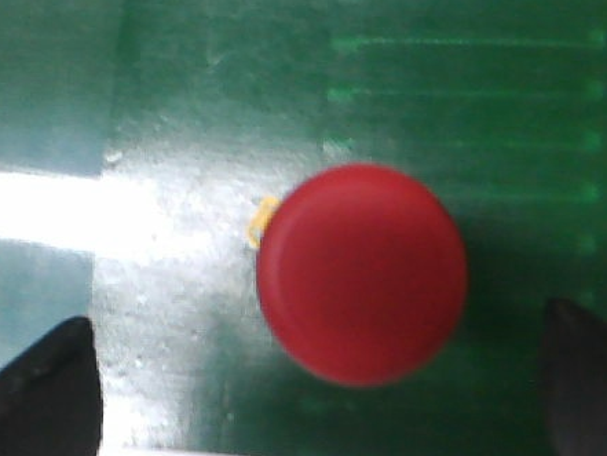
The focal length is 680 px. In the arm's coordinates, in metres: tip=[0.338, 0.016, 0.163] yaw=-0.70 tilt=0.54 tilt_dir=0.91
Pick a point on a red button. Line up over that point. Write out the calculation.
Red button: pixel (361, 273)
Where the gripper would land: (331, 354)
Gap right in the picture: about 0.006 m
Gap up in the picture: about 0.016 m
Picture right, in the arm's axes = (cos(yaw), sin(yaw)) = (cos(-0.70), sin(-0.70)) = (0.765, -0.644)
Picture up, in the arm's axes = (-sin(yaw), cos(yaw)) = (0.644, 0.765)
Move = gap right * picture right + gap up * picture up = 0.006 * (0.765, -0.644) + 0.016 * (0.644, 0.765) = (0.015, 0.008) m
Goal = tip + move = (0.338, 0.016) + (0.015, 0.008) = (0.353, 0.024) m
Length of the move = sqrt(0.015^2 + 0.008^2) = 0.017 m
Lined up to begin with (within 0.02 m)? 0.017 < 0.02, so yes
